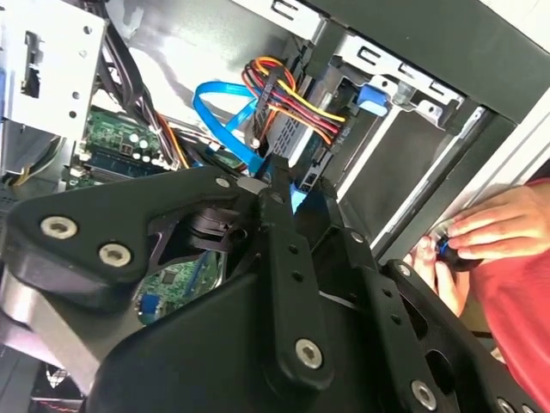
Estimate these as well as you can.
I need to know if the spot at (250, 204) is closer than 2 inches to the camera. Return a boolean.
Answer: False
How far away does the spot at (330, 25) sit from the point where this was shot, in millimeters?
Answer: 154
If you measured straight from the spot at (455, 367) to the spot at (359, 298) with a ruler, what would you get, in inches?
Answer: 1.2
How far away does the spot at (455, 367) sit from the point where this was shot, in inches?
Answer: 3.5
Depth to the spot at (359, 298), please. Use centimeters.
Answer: 9.2
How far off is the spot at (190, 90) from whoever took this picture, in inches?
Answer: 12.8
